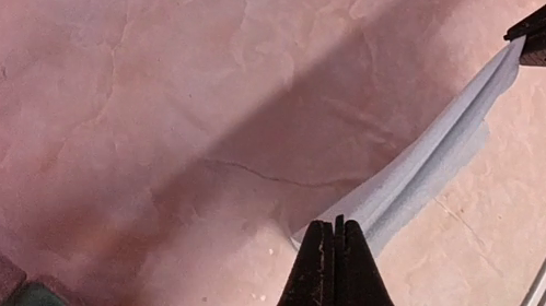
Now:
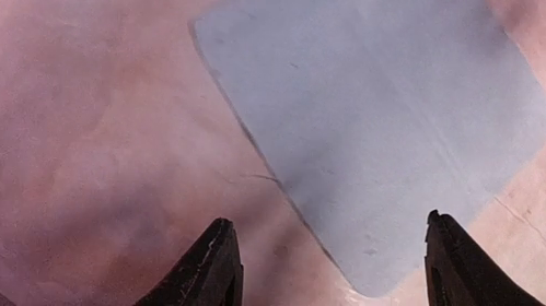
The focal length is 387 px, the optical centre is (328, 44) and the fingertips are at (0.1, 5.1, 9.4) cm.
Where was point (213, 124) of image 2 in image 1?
[199, 119]
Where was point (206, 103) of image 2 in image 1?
[193, 101]
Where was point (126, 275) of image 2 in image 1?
[122, 247]
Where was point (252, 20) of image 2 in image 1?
[235, 33]
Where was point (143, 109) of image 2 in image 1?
[139, 103]
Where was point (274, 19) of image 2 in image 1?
[253, 33]
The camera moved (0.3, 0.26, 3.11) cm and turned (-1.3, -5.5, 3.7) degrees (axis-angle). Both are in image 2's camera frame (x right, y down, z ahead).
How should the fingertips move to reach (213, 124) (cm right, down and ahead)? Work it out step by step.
Same point in image 1: (199, 119)
Lens distortion: too large to triangulate
Depth ≈ 13.9 cm
Right of the camera ≈ -4.3 cm
Down from the camera ≈ 3.0 cm
From the fingertips = (right, down, depth) - fingertips = (-4.3, 3.0, 13.9) - (0.1, 5.1, 9.4) = (-4.4, -2.1, 4.5) cm
If I closed now, would that point be between the fingertips? no
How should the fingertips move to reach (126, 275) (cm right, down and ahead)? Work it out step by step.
Same point in image 1: (122, 247)
Lens distortion: noticeable, but triangulation still works here
Corrected for the turn = (122, 247) rotated by (1.3, 5.5, -3.7) degrees = (182, 239)
Disparity in x = 182 - 126 = 56 px
Pixels from centre = 182 - 328 = -146 px
Depth = (focal length × move right - pixels from centre × move ahead) / disparity = (387 × 0.3 - (-146) × 3.11) / 56 = (116.1 - (-454.06)) / 56 = 570.16 / 56 = 10.2 cm
Right of the camera ≈ -6.8 cm
Down from the camera ≈ 7.8 cm
From the fingertips = (right, down, depth) - fingertips = (-6.8, 7.8, 10.2) - (0.1, 5.1, 9.4) = (-6.9, 2.7, 0.8) cm
If I closed now, would that point be between the fingertips? no
